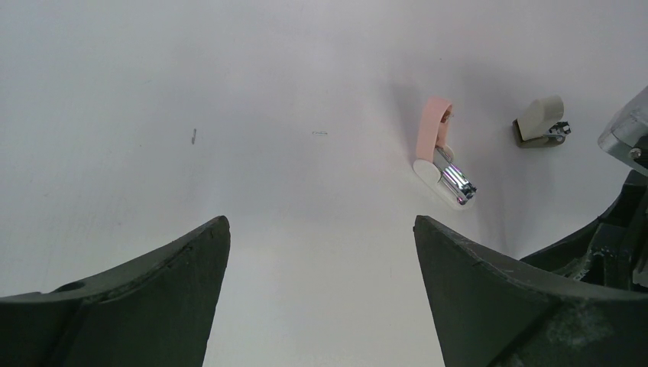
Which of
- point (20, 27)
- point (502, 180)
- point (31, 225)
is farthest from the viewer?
point (502, 180)

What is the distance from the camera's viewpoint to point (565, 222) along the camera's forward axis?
324 mm

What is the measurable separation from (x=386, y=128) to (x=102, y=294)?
26.3 cm

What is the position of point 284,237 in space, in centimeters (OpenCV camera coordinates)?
(-3.2, 3.9, 25.1)

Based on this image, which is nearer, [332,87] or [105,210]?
[105,210]

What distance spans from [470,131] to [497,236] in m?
0.104

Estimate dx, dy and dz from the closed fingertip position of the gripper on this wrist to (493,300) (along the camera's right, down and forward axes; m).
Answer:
(0.043, 0.011, -0.068)

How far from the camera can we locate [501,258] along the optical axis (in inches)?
3.76

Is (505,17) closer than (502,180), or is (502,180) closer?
(502,180)

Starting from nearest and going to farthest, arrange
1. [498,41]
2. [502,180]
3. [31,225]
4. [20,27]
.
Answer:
[31,225] < [20,27] < [502,180] < [498,41]

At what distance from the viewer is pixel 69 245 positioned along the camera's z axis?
21.4 cm

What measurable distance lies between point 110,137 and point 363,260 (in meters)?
0.210

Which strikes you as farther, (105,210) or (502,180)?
(502,180)

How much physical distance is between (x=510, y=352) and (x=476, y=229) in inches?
9.49

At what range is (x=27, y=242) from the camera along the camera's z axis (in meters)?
0.208

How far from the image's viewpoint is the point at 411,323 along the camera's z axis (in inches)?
10.21

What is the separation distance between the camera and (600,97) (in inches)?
15.11

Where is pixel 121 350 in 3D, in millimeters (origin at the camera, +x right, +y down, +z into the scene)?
(-44, 35, 70)

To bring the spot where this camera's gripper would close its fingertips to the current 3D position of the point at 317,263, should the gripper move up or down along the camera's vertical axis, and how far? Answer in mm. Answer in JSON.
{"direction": "down", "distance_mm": 42}

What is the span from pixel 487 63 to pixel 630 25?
0.259 metres

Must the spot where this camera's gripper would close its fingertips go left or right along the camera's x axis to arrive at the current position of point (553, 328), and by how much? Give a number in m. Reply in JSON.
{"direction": "right", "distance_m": 0.044}

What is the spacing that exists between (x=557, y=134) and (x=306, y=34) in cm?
26.6

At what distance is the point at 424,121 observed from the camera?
0.798ft

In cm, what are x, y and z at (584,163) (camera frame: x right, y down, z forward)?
(27.8, -2.5, 35.1)

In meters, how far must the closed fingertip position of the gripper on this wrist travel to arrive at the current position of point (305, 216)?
0.111

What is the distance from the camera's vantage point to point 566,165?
34.3 cm

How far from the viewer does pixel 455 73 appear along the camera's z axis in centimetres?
33.6
